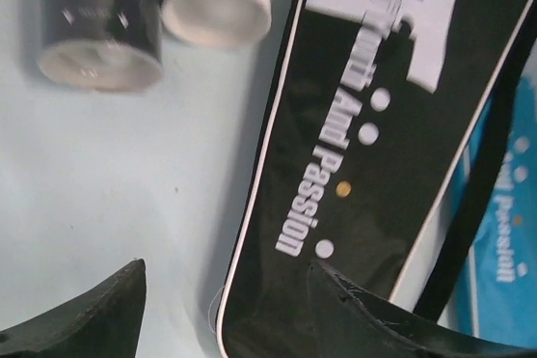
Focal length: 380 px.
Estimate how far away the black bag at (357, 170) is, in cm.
25.8
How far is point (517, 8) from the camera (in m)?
0.280
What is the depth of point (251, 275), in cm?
23.6
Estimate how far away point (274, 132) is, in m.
0.240
